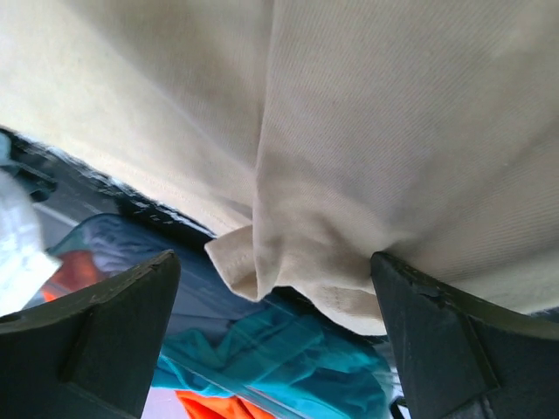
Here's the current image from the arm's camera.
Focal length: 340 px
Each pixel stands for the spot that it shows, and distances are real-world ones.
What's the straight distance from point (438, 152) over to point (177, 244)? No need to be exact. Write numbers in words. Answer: Twenty-three centimetres
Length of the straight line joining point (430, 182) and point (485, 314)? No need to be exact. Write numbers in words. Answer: Four centimetres
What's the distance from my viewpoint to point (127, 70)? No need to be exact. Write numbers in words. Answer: Eleven centimetres
